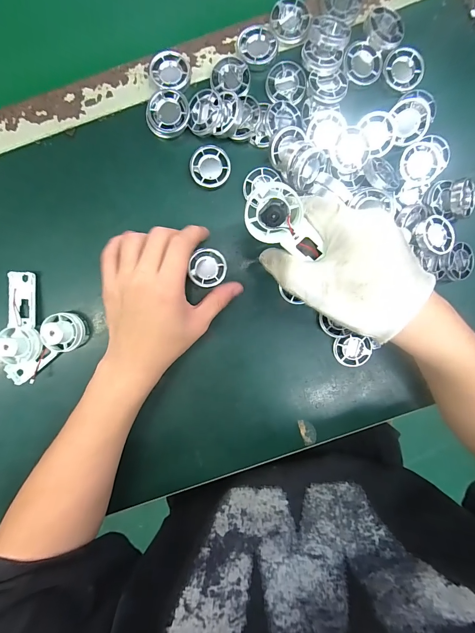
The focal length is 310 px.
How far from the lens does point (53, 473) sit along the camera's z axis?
276 millimetres

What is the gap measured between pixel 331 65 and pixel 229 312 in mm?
255

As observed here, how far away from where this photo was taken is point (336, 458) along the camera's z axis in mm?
402

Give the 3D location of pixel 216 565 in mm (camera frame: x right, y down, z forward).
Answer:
(-19, 231, 287)

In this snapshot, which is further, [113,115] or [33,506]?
[113,115]

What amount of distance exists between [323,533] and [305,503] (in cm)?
3.5

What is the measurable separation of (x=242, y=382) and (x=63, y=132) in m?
0.316

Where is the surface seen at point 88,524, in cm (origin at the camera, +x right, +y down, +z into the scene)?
(-14.5, 20.2, 30.1)

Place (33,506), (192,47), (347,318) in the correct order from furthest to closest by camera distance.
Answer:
1. (192,47)
2. (33,506)
3. (347,318)

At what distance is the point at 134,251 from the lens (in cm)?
27.5

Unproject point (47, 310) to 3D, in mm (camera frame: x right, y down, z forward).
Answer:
(-199, -6, 325)

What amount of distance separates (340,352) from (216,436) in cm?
16.1

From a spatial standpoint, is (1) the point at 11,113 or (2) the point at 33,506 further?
(1) the point at 11,113

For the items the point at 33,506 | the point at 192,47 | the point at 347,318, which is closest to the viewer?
the point at 347,318

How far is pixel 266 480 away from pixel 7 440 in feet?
0.966

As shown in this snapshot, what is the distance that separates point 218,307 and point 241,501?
8.89 inches

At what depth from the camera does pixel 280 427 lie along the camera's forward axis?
340 mm

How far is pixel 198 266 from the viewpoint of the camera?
1.026ft

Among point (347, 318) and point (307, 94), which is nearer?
point (347, 318)

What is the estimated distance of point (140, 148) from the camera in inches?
12.44

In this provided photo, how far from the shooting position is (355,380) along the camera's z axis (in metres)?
0.336

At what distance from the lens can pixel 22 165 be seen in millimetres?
315

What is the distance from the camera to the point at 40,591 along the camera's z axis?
25.4cm
